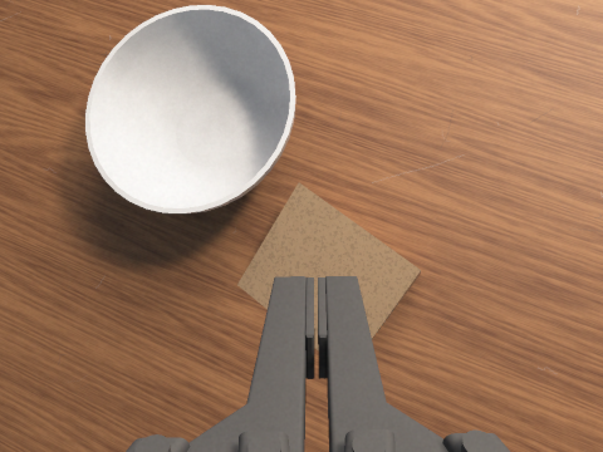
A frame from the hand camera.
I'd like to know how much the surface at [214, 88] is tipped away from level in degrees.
4
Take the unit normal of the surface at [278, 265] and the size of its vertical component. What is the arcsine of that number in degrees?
71
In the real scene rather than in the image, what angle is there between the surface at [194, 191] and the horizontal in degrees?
41
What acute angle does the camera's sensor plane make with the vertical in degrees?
74
